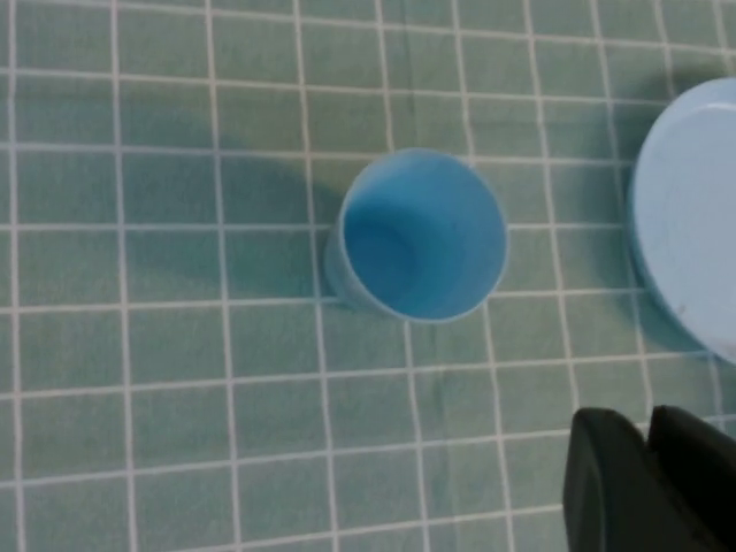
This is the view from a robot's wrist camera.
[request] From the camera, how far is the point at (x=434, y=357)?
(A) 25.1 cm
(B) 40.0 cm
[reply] B
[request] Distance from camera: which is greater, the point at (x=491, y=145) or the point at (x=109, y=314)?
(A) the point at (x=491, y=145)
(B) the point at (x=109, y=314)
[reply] A
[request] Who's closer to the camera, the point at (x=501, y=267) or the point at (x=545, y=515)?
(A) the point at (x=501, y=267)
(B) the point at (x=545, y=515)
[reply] A
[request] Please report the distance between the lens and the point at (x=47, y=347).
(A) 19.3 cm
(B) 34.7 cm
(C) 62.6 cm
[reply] B
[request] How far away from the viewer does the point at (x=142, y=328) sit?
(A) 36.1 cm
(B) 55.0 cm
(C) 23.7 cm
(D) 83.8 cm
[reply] A
